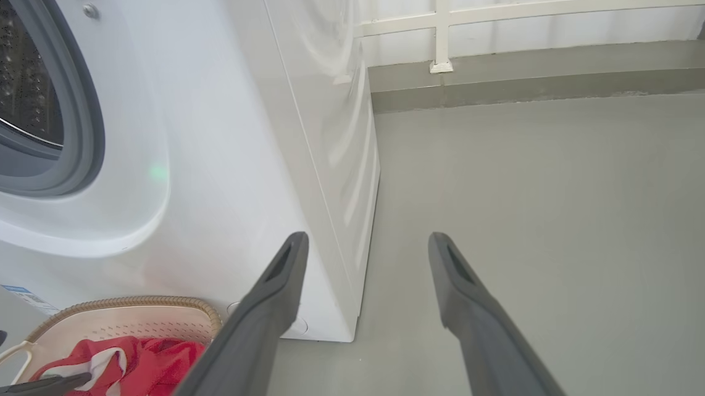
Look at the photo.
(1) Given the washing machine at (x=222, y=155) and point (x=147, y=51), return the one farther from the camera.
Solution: washing machine at (x=222, y=155)
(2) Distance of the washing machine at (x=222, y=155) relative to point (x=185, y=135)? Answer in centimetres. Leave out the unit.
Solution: 2.7
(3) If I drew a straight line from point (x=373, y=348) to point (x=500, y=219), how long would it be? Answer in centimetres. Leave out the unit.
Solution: 30.8
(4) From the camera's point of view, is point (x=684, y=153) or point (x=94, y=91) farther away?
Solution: point (x=684, y=153)
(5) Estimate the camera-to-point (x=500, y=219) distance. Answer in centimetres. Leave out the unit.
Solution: 52.4
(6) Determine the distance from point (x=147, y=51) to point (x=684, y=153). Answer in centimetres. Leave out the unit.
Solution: 86.8
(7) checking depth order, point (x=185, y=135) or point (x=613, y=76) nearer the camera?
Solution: point (x=185, y=135)
